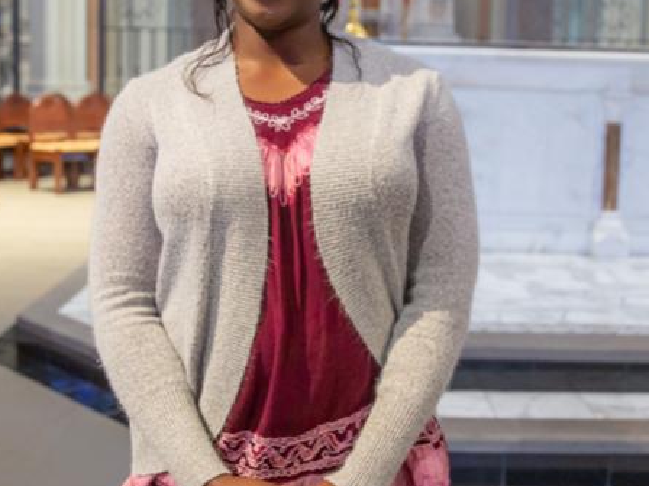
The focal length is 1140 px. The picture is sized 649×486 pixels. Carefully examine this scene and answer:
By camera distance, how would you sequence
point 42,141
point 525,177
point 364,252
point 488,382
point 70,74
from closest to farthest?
point 364,252 → point 488,382 → point 525,177 → point 42,141 → point 70,74

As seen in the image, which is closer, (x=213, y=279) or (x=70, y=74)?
(x=213, y=279)

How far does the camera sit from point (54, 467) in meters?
3.55

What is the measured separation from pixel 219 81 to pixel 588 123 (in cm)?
516

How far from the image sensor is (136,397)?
1385 millimetres

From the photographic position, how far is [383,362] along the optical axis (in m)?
1.41

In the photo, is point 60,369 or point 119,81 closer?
point 60,369

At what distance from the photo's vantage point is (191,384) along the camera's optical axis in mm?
1406

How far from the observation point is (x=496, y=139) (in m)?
6.31

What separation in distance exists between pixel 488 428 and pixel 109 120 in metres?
2.56

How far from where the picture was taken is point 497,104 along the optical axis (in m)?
6.27

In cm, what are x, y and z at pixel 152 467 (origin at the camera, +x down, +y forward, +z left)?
(28, 142, 21)

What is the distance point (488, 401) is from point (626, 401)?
0.50 m

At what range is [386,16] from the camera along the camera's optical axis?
695 inches

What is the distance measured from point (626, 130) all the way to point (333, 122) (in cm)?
526

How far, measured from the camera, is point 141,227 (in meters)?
1.41

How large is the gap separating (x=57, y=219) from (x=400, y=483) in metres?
7.63

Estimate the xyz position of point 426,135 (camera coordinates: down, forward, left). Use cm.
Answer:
(-13, 142, -13)

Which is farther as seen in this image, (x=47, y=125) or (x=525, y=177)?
(x=47, y=125)

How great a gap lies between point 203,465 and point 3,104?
10.5m

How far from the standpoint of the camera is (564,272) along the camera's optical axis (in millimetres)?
5885

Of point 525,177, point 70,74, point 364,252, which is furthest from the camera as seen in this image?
point 70,74

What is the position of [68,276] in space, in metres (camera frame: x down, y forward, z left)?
(0.18, 5.92, 1.33)
